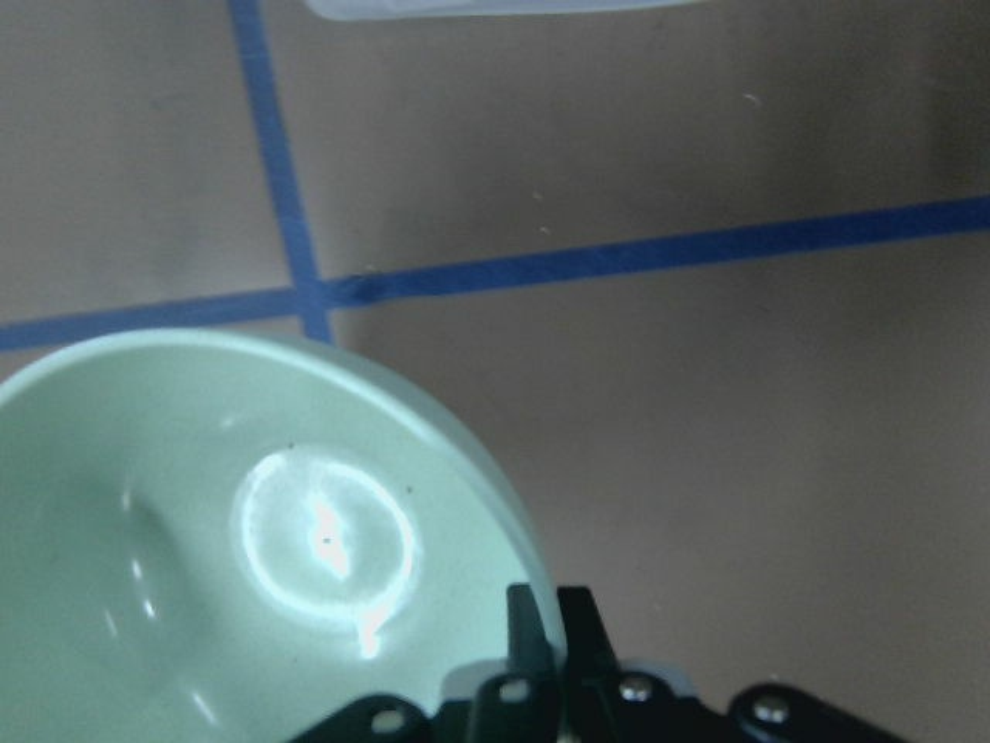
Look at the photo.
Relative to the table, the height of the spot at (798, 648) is 0.0 centimetres.
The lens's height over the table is 23.5 centimetres.
